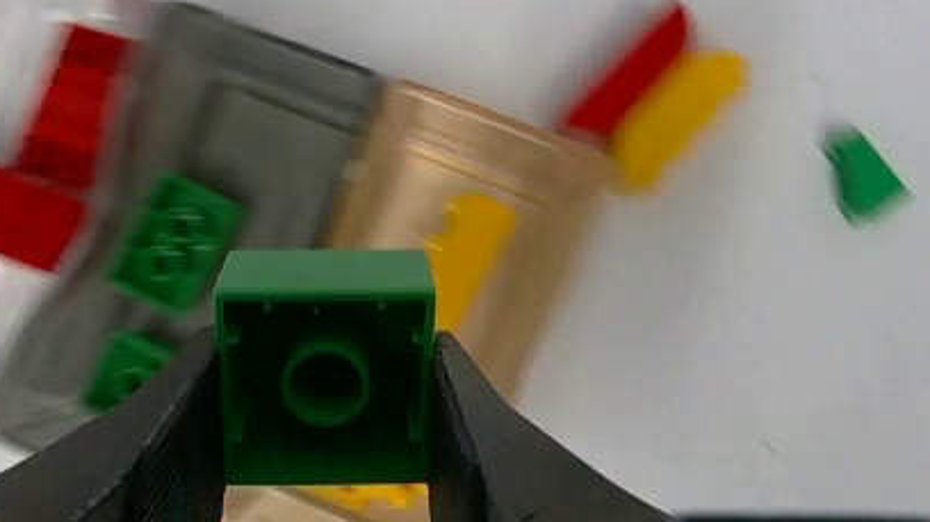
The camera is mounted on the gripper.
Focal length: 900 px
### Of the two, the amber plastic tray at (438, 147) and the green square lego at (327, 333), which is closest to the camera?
The green square lego, I think.

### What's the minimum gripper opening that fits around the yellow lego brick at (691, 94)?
0.023 m wide.

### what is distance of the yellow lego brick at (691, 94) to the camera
Close to 0.329 m.

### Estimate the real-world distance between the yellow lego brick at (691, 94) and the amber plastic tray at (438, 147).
roughly 0.096 m

